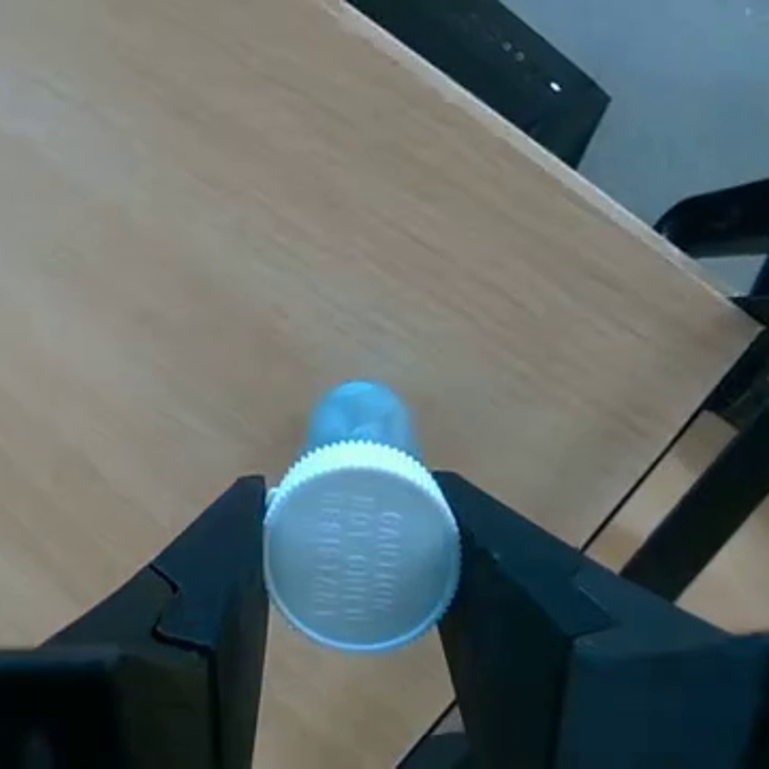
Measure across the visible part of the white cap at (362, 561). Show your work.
Real size: about 2.6 cm
Endpoints: (362, 443), (362, 650)
Size in pixels = 650 - 443 = 207 px
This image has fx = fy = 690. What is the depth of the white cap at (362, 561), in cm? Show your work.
Distance = focal length * real size / size in pixels = 690 * 2.6 / 207 = 8.7 cm
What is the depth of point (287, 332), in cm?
16.1
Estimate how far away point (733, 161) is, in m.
1.040
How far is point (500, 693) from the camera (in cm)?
7.4
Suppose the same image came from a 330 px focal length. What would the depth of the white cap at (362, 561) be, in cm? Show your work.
Distance = focal length * real size / size in pixels = 330 * 2.6 / 207 = 4.1 cm
